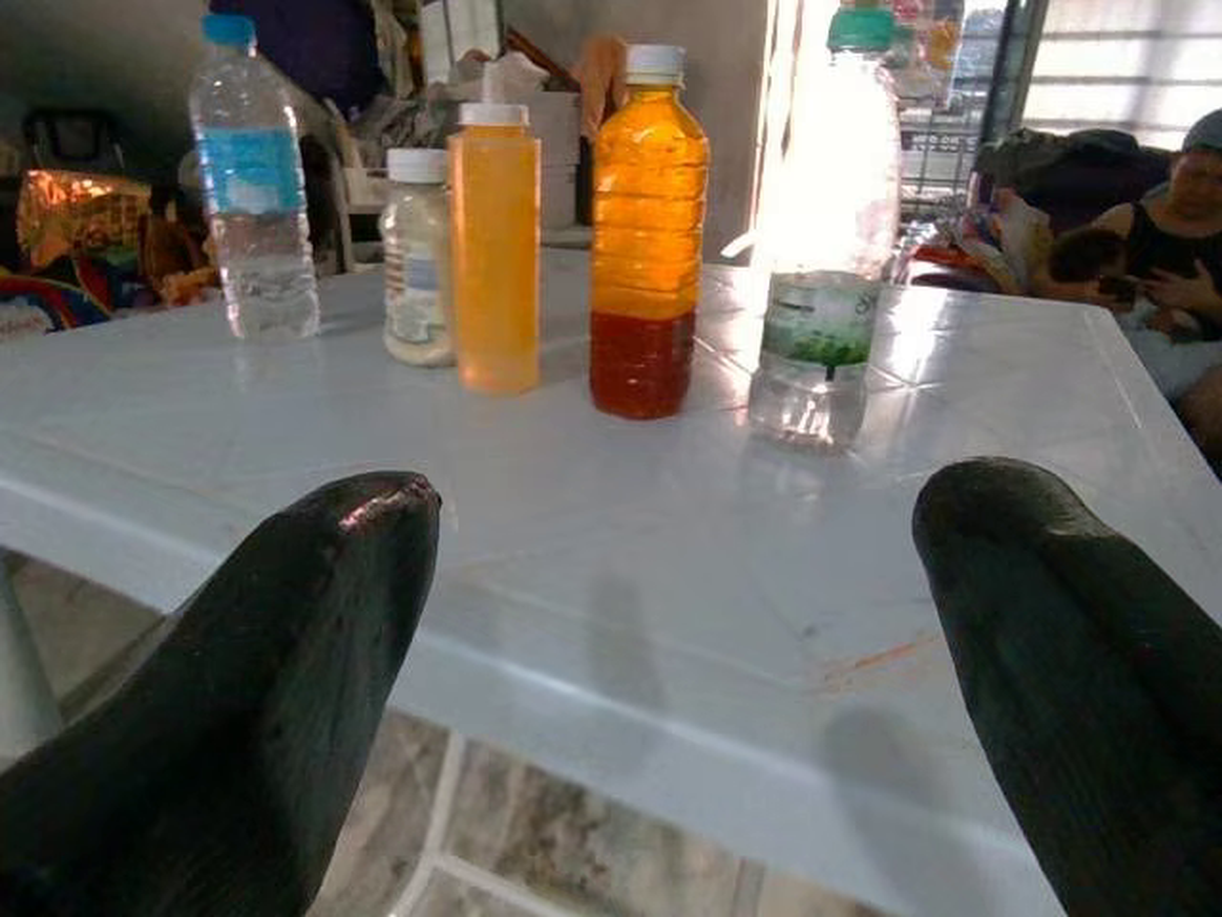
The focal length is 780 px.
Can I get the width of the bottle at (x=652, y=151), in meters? 0.059 meters
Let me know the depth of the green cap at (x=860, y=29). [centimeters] 35.2 centimeters
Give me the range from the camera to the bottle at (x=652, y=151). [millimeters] 405 millimeters
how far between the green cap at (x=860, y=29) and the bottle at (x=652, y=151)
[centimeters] 11.2 centimeters
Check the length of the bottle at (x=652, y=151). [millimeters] 197 millimeters
